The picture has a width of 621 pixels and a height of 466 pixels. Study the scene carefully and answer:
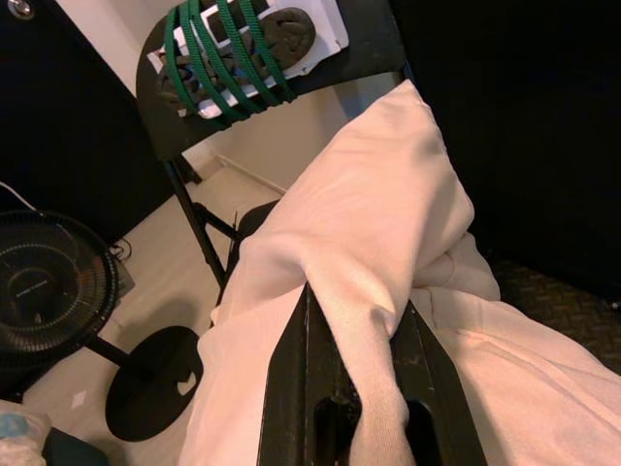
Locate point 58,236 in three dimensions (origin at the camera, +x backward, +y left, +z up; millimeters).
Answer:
(-905, 576, -21)

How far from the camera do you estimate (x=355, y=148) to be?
0.196m

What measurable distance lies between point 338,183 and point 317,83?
444 millimetres

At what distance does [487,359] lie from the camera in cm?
10.8

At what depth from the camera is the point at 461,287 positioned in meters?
0.135

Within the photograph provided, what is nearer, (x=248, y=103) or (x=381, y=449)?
(x=381, y=449)

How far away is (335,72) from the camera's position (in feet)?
1.815

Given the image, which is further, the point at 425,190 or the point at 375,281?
the point at 425,190

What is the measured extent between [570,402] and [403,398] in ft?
0.189

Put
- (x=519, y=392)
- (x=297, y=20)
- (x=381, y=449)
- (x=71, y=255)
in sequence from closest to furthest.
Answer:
(x=381, y=449)
(x=519, y=392)
(x=297, y=20)
(x=71, y=255)

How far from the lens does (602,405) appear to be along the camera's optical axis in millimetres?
91

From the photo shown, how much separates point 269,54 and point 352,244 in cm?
49.0

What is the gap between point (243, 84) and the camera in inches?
22.23

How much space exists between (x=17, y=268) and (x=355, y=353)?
3.356ft

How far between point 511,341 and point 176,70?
0.575m

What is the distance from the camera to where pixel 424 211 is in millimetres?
122

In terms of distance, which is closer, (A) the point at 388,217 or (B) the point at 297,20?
(A) the point at 388,217

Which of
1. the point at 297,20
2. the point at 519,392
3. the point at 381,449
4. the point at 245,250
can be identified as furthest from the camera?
the point at 297,20

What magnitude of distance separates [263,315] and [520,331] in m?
0.082

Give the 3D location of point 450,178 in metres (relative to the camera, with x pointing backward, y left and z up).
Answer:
(-0.147, -0.052, 0.018)

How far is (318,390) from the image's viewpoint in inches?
2.58

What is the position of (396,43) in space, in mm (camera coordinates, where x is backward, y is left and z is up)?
(-518, -113, 241)

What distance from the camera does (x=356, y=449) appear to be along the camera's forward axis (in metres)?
0.061
